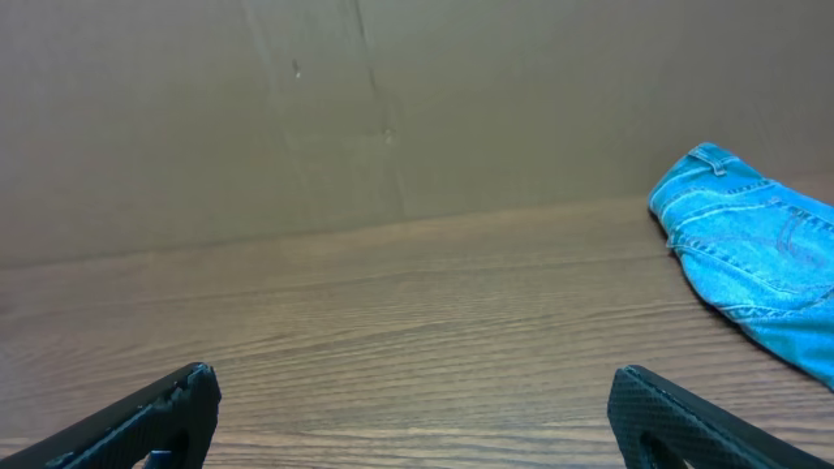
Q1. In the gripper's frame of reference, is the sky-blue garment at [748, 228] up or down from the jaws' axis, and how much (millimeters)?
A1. Down by 93 mm.

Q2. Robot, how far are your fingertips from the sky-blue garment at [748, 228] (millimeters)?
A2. 449 mm.

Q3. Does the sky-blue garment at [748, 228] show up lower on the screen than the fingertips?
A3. No.

